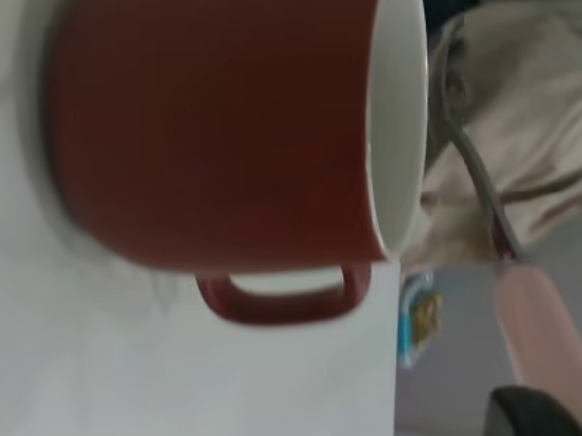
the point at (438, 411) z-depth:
1516 mm
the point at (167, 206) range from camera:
218 mm
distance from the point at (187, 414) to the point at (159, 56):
159 mm
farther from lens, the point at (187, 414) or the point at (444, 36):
The point at (444, 36)
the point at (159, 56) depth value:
210 mm
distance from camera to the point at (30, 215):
227 mm
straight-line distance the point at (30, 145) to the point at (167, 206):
40 mm
